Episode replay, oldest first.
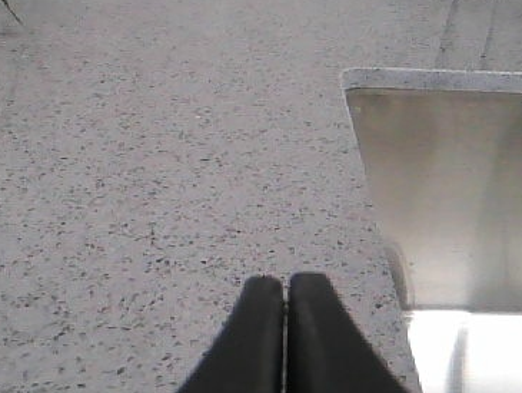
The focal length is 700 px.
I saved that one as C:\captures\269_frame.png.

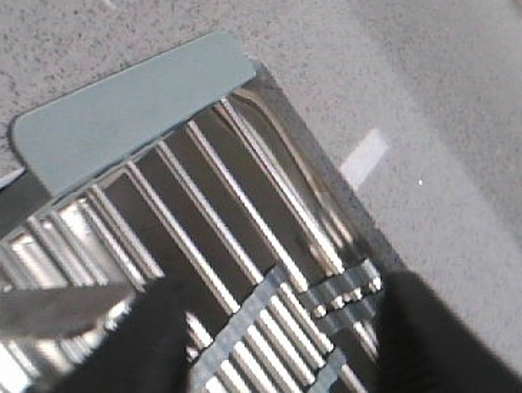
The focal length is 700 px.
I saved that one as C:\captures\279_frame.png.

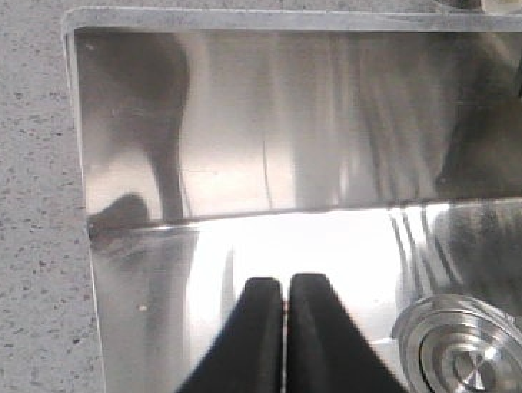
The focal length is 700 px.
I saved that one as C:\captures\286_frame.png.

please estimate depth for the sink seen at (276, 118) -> The photo places the sink seen at (276, 118) at a depth of 21.4 inches.
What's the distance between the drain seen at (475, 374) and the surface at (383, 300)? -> The actual distance between the drain seen at (475, 374) and the surface at (383, 300) is close to 3.5 inches.
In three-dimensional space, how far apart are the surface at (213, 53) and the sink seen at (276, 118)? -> Measured in 3D, the distance from the surface at (213, 53) to the sink seen at (276, 118) is 3.3 inches.
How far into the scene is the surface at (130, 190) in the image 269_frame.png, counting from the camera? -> The photo places the surface at (130, 190) in the image 269_frame.png at a depth of 13.0 inches.
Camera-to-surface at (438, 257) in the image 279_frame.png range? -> The camera is separated from the surface at (438, 257) in the image 279_frame.png by 21.3 inches.
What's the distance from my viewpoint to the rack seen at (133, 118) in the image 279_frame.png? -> The estimated depth of the rack seen at (133, 118) in the image 279_frame.png from the camera is 14.7 inches.
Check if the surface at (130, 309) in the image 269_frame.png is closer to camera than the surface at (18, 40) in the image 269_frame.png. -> yep
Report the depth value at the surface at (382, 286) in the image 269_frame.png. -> The surface at (382, 286) in the image 269_frame.png sits 11.0 inches from the camera.
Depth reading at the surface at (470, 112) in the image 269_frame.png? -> The distance between the lens and the surface at (470, 112) in the image 269_frame.png is 19.0 inches.
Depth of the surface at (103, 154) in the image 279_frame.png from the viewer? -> The distance from the camera to the surface at (103, 154) in the image 279_frame.png comes out to 13.7 inches.
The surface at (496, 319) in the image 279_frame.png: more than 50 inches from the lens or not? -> nope
